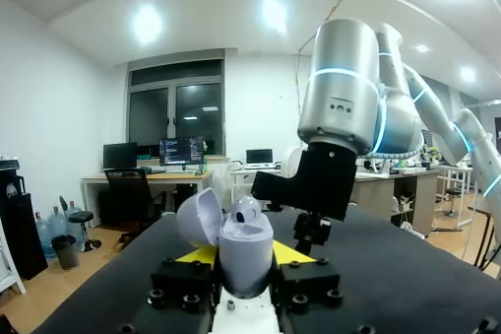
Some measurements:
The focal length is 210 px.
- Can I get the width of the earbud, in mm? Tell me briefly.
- 15 mm
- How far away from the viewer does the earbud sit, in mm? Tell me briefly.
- Looks like 103 mm.
